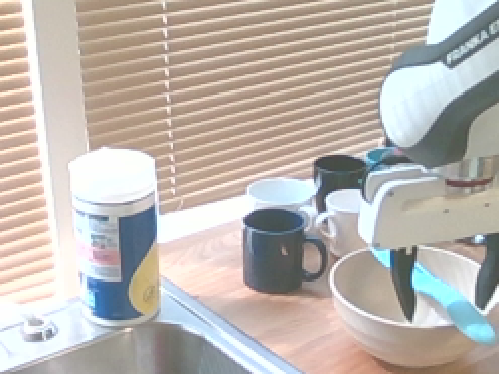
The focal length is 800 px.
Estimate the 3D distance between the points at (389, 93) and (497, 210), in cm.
23.8
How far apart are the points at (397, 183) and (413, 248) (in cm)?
8.2
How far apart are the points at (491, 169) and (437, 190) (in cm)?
5.3
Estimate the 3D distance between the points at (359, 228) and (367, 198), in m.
0.037
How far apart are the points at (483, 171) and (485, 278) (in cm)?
15.4
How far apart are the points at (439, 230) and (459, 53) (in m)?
0.269
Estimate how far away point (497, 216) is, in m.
0.803
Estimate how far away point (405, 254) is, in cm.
81.3
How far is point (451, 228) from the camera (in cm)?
80.0
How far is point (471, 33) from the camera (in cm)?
56.3
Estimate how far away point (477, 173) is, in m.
0.749
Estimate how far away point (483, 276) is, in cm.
85.2
